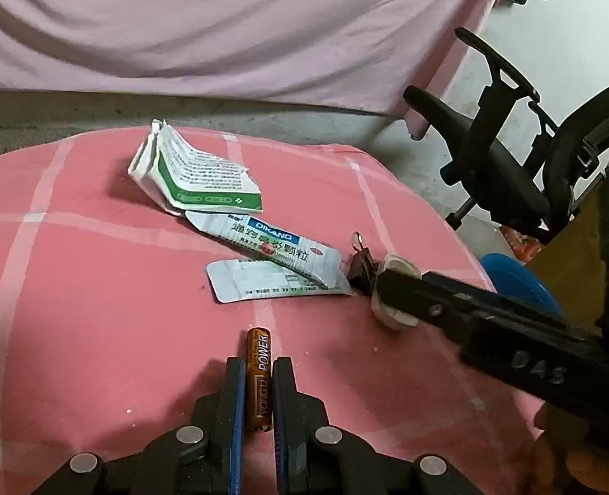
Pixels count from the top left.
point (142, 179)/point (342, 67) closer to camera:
point (142, 179)
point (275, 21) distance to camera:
77 cm
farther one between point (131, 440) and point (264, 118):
point (264, 118)
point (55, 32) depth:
54 cm
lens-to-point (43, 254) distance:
11 cm
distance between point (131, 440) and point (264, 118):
108 cm
